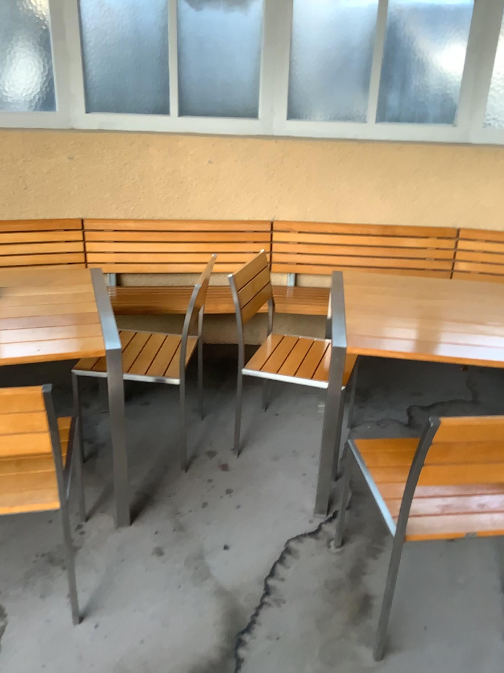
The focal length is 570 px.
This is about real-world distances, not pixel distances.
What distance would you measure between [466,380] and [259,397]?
3.82ft

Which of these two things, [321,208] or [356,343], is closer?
[356,343]

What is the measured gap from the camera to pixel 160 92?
3.22 m

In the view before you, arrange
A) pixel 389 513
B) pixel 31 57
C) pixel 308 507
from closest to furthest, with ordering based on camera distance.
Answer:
pixel 389 513 → pixel 308 507 → pixel 31 57

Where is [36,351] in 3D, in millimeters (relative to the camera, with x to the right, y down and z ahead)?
(-671, 46, 1774)

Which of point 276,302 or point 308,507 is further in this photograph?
point 276,302

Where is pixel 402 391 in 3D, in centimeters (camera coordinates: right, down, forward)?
(85, 31, 321)

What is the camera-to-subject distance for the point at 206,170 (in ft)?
10.8

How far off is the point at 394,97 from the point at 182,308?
1722mm

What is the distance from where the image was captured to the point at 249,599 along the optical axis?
186cm

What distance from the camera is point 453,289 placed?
2560 mm

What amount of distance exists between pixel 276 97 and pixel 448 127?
1018mm

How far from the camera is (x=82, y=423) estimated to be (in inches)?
108

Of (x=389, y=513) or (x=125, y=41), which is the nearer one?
(x=389, y=513)

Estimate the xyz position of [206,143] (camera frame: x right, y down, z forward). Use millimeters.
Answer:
(-262, -1100, 3241)

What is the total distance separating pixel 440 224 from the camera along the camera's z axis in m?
3.35

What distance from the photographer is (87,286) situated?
2361mm

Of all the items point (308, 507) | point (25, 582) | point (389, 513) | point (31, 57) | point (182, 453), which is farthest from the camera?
point (31, 57)

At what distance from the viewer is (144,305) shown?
3158 mm

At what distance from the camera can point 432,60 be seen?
3179mm

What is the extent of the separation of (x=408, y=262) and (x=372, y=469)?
1.86m

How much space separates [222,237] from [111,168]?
2.40 feet

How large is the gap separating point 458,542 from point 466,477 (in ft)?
2.69
